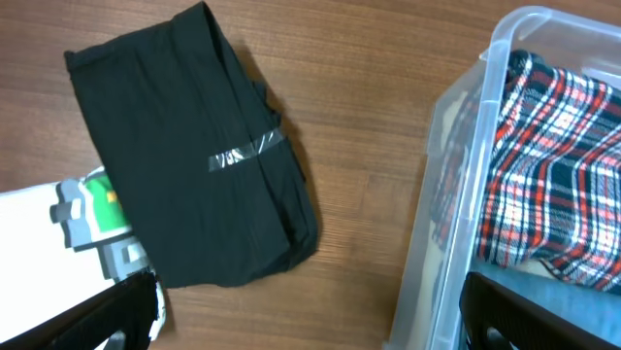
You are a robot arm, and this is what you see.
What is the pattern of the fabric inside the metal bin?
The bin is plastic, not metal; the fabric is plaid, with plain blue fabric beside it.
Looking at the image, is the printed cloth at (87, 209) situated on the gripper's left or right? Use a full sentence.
The printed cloth at (87, 209) is positioned to the gripper's left.
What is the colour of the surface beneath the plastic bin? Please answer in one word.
Brown
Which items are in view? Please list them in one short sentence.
A folded black cloth item, a white cloth item with a printed design, and a clear plastic bin holding plaid and blue fabric are in view on a wooden surface.
